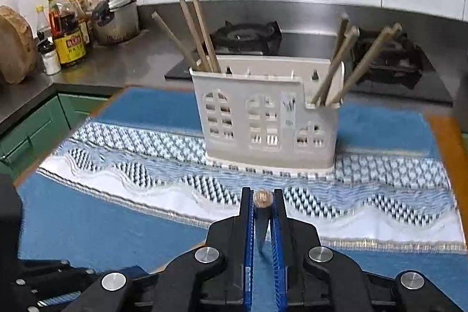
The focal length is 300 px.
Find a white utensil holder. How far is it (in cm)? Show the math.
Pixel: (259, 119)
Opposite edges: (198, 110), (337, 117)
Size in pixels = √((337 - 198)² + (117 - 110)²) = 139 px
Actual size ≈ 18.5 cm
Distance from the camera = focal length · actual size / size in pixels = 300 · 18.5 / 139 = 39.9 cm
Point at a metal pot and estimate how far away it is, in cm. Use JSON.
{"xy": [114, 19], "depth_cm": 102.4}
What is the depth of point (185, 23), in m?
1.16
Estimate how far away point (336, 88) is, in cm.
37.8
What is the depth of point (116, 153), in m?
0.47
